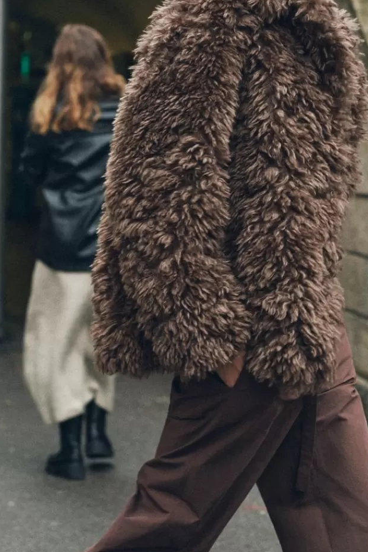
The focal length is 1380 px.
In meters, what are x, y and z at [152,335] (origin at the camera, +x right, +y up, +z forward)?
(-0.06, -0.12, 2.72)

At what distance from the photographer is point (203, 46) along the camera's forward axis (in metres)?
2.66

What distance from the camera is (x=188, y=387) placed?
278 cm

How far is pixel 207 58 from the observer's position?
264 centimetres

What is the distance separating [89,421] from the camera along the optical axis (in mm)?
6227

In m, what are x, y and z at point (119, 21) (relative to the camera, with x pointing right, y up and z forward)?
(-0.80, 3.15, 17.04)

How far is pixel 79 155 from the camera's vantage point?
6.03m

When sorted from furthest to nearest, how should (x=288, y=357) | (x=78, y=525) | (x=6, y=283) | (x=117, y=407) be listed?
(x=6, y=283) > (x=117, y=407) > (x=78, y=525) > (x=288, y=357)

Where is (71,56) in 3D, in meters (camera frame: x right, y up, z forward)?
(-0.49, 0.95, 5.97)

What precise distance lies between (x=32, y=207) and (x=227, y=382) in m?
19.8

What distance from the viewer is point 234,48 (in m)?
2.67

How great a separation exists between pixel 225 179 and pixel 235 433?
1.67 feet

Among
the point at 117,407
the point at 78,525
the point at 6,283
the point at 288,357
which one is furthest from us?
the point at 6,283

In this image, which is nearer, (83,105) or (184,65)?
(184,65)

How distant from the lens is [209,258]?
8.66 ft

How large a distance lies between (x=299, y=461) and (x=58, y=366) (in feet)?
11.1

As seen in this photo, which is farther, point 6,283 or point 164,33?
point 6,283

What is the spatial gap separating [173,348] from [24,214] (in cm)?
1970

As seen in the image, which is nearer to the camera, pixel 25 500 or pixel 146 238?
pixel 146 238

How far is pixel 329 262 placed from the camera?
9.03ft

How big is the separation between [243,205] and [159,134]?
213 millimetres

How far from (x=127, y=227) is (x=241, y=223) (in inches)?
8.9

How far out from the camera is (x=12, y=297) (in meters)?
12.3
